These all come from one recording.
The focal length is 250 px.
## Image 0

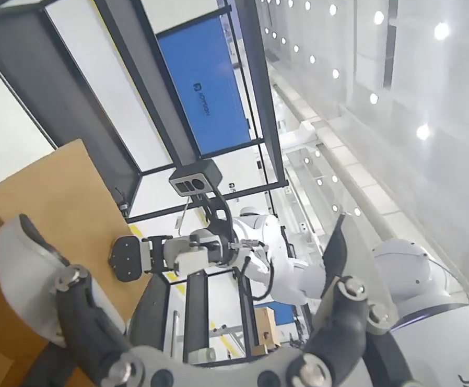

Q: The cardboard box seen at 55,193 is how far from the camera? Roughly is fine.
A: 0.2 m.
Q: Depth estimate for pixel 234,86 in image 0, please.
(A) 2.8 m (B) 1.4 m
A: A
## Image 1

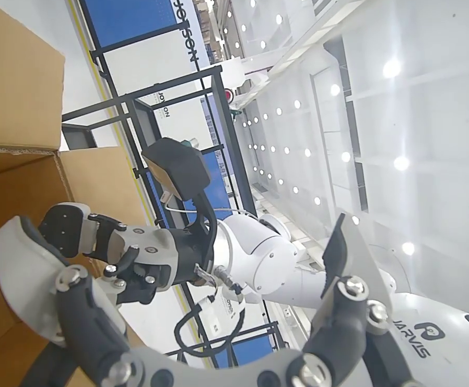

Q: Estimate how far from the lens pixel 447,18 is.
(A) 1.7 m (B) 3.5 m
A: B
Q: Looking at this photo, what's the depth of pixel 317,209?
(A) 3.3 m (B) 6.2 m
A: B
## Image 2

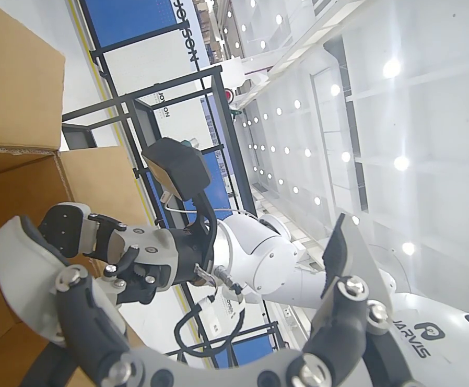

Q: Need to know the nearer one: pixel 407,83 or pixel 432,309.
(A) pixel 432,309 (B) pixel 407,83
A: A
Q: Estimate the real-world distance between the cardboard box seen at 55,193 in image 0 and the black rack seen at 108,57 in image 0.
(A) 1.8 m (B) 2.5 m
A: B
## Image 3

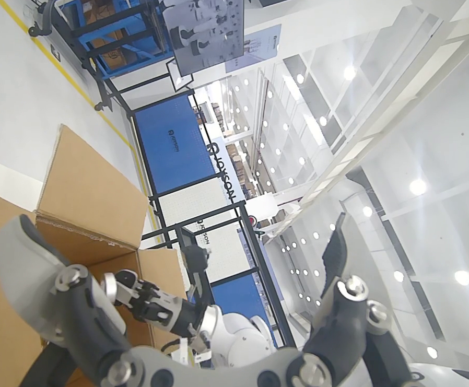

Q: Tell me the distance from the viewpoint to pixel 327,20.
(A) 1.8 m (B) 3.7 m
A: B
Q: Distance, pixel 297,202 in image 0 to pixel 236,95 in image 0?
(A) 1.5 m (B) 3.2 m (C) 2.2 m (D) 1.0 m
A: B
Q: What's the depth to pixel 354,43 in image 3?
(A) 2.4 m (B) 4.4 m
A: B
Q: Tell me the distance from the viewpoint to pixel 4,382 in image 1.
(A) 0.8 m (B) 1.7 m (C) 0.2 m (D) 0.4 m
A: C
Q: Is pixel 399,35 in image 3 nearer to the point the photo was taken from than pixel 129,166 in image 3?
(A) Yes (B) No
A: B
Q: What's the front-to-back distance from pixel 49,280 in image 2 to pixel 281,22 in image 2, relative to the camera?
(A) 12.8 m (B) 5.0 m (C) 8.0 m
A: B
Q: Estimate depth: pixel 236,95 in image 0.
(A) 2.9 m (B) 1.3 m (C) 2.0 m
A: A
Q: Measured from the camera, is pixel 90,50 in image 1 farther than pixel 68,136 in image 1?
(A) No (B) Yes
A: B
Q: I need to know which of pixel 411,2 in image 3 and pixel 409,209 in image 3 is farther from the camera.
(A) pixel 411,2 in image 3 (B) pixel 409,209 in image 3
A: B
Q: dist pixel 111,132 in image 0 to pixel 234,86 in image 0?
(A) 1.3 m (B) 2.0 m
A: B
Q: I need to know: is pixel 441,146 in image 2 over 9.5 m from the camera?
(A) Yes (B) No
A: B
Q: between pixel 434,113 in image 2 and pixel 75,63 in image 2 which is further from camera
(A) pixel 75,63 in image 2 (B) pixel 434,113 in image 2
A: B
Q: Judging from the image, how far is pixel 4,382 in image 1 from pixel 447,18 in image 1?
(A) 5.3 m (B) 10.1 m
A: A
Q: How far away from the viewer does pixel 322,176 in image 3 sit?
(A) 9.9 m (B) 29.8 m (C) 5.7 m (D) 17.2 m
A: C
